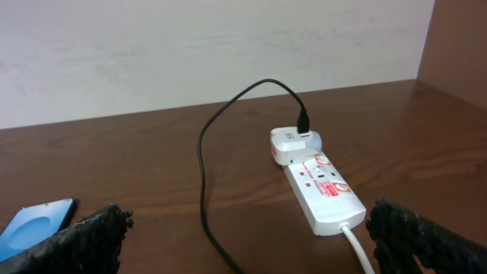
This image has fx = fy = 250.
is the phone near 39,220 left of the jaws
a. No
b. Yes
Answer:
b. Yes
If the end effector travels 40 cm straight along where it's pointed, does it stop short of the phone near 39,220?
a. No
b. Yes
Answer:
a. No
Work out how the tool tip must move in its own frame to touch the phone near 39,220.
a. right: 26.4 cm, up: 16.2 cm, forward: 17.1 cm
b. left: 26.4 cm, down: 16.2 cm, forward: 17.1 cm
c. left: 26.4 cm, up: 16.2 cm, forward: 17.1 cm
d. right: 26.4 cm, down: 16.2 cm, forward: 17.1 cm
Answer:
b. left: 26.4 cm, down: 16.2 cm, forward: 17.1 cm
